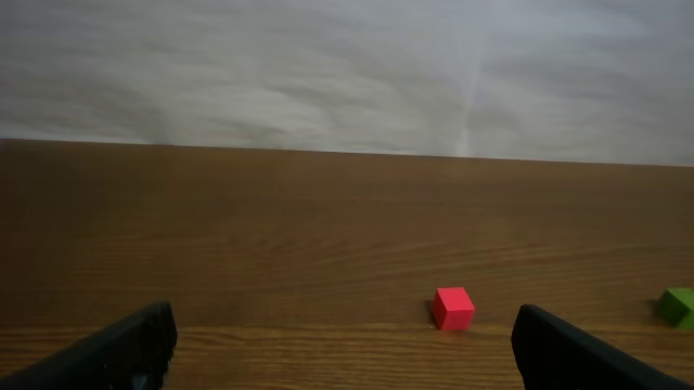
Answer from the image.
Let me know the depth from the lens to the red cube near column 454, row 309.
The camera's distance to the red cube near column 454, row 309 comes out to 29.9 cm.

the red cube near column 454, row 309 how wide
The physical width of the red cube near column 454, row 309 comes out to 3.6 cm.

